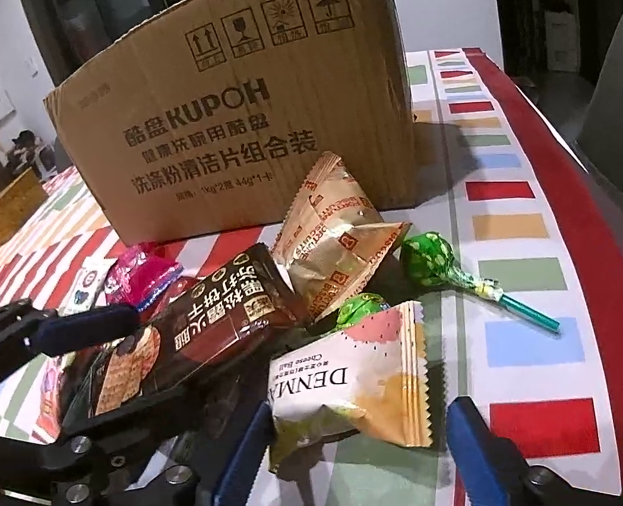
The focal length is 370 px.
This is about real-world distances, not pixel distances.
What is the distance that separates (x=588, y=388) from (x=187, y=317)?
0.518 ft

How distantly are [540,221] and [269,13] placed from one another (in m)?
0.173

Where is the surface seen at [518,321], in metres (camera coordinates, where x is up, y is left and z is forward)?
(-0.026, -0.084, 0.131)

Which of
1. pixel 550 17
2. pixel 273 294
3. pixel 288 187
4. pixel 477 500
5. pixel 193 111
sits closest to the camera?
pixel 477 500

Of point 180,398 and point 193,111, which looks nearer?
point 180,398

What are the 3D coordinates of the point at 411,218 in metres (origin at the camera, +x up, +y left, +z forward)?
(0.020, -0.056, 0.202)

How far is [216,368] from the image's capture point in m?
0.119

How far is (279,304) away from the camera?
129mm

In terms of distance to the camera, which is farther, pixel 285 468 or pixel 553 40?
pixel 553 40

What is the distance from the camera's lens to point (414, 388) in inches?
3.65

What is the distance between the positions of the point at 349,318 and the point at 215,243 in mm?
142

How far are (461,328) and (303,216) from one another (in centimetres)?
8.6

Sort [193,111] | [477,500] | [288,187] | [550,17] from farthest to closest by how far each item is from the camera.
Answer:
[550,17], [288,187], [193,111], [477,500]

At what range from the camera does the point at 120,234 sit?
0.272 meters

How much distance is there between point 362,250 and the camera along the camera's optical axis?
14.4cm

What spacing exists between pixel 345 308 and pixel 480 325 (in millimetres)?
56

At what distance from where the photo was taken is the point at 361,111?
17.2cm

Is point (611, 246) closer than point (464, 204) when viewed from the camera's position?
Yes

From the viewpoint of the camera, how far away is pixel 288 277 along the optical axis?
154 millimetres

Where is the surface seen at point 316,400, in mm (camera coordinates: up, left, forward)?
(-44, -1, 105)

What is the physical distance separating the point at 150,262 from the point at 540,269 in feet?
0.713

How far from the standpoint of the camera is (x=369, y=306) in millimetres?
130

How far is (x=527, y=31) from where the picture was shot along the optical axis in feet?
8.476
